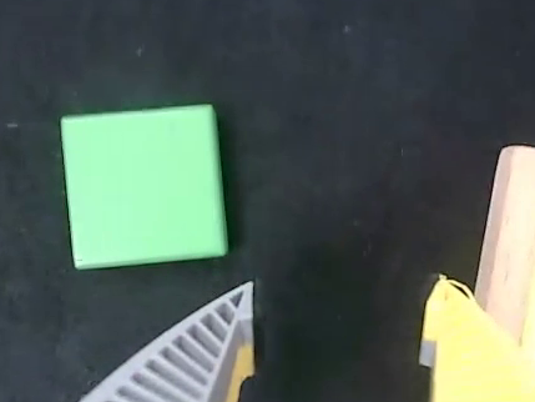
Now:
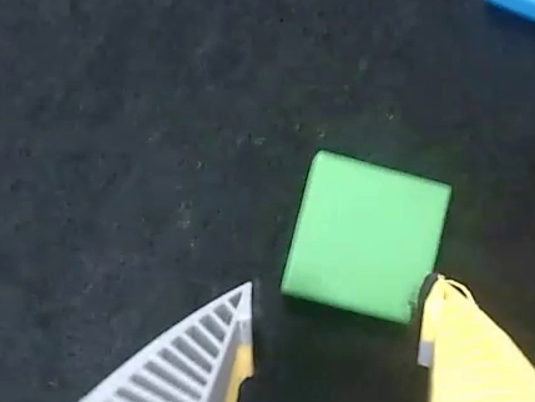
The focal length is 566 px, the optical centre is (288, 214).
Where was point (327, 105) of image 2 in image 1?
[68, 63]
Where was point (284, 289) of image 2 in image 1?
[80, 264]
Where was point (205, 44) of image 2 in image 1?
out of view
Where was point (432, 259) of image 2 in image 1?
[218, 181]
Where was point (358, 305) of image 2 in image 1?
[156, 254]
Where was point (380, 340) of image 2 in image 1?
[205, 276]
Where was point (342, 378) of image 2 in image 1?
hidden
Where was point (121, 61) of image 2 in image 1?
out of view
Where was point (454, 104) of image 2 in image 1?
[199, 13]
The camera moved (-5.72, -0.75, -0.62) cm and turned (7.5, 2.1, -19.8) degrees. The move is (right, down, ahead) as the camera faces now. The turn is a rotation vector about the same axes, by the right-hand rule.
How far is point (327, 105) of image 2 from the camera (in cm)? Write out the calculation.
Match in image 1: (68, 63)
Lens distortion: small
Without the rotation = (68, 63) rotated by (-7.5, -2.1, 19.8) degrees = (103, 70)
Parallax in x = 103 − 327 = -224 px
Pixels from centre = 103 − 288 = -185 px
Depth = (focal length × move right − pixels from centre × move ahead) / parallax = (566 × (-5.72) − (-185) × (-0.62)) / (-224) = (-3237.52 − 114.7) / (-224) = -3352.22 / (-224) = 15.0 cm
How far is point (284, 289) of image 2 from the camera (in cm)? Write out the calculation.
Match in image 1: (80, 264)
Lens distortion: small
Without the rotation = (80, 264) rotated by (-7.5, -2.1, 19.8) degrees = (36, 260)
Parallax in x = 36 − 284 = -248 px
Pixels from centre = 36 − 288 = -252 px
Depth = (focal length × move right − pixels from centre × move ahead) / parallax = (566 × (-5.72) − (-252) × (-0.62)) / (-248) = (-3237.52 − 156.24) / (-248) = -3393.76 / (-248) = 13.7 cm
